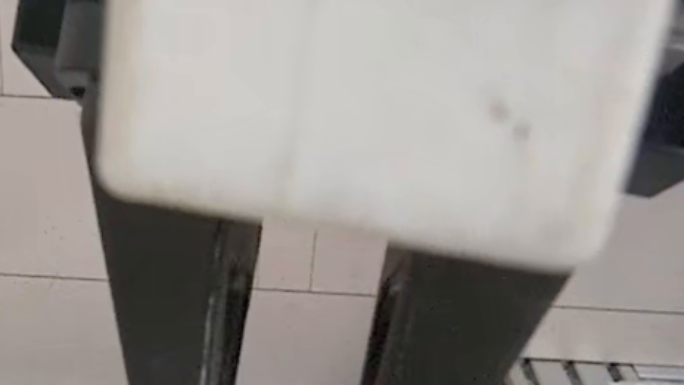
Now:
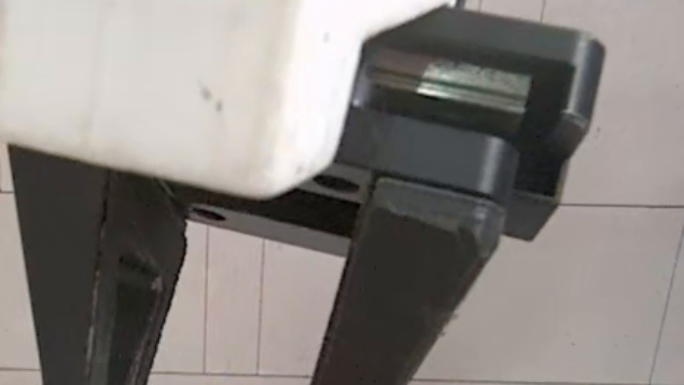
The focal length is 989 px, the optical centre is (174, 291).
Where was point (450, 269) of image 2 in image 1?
moved
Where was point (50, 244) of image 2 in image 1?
moved
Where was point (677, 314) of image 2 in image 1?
out of view
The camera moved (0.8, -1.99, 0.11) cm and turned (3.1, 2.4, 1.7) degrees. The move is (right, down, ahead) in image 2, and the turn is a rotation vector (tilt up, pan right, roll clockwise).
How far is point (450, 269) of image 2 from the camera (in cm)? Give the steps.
Same point in image 1: it moved, so can't triangulate
Estimated depth ≈ 15.6 cm
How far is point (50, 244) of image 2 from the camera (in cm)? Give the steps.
Same point in image 1: it moved, so can't triangulate
Estimated depth ≈ 16.8 cm
